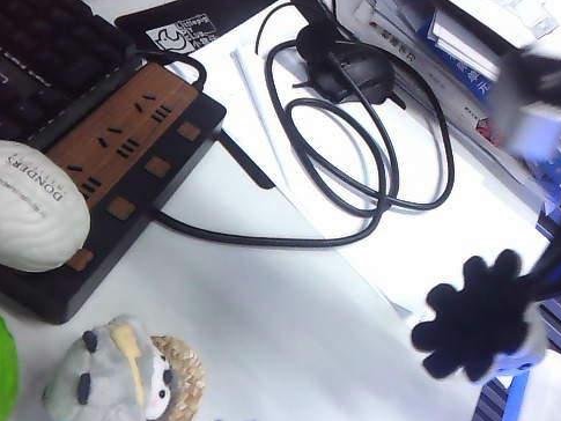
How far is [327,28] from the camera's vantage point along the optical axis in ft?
1.69

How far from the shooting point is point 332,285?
1.335 feet

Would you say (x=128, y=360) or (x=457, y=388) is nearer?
(x=128, y=360)

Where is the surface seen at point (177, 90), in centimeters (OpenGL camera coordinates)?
(-7.7, 8.9, -39.6)

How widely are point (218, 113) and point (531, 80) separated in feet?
0.76

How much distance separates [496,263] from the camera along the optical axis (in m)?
0.33

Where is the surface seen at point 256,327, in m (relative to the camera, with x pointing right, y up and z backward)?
(-0.017, -0.080, -0.358)

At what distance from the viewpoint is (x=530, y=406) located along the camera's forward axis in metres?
0.42

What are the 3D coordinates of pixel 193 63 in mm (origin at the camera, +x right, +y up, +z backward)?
(-74, 126, -454)

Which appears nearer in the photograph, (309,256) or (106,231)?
(106,231)

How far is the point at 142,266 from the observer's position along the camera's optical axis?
34.8cm

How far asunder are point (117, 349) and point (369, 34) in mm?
482

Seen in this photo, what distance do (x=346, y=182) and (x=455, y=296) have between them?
0.16 meters

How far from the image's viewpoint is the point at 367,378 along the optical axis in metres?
0.37

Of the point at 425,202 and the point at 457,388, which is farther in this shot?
the point at 425,202

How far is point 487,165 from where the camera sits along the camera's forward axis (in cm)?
59.5

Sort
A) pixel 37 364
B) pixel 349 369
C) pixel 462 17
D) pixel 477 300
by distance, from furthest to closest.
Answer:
pixel 462 17, pixel 349 369, pixel 477 300, pixel 37 364

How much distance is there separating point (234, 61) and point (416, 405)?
1.124 ft

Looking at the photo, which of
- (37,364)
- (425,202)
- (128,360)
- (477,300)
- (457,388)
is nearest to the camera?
(128,360)

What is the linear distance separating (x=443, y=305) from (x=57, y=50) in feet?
1.03

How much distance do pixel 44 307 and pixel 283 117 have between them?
0.893 feet

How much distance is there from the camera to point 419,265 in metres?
0.46

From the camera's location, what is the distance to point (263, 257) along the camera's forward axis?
15.51 inches
